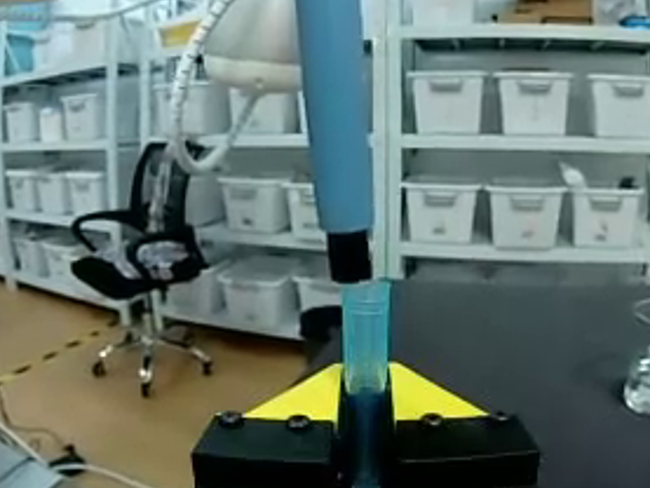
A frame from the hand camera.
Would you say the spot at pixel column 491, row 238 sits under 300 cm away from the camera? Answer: Yes
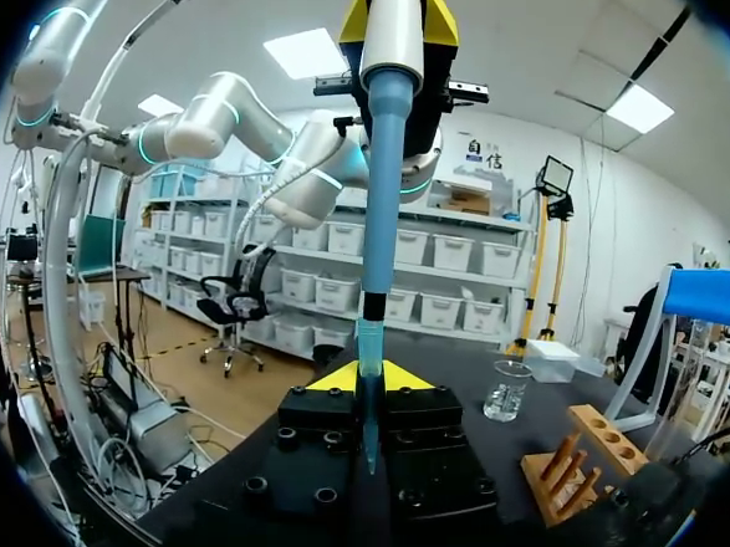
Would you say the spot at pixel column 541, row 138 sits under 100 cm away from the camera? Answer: No
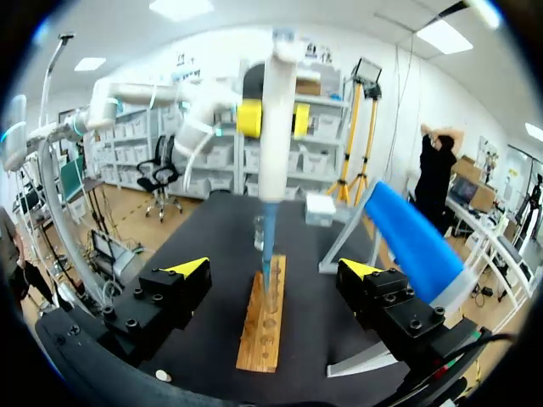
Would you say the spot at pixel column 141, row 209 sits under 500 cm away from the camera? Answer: Yes
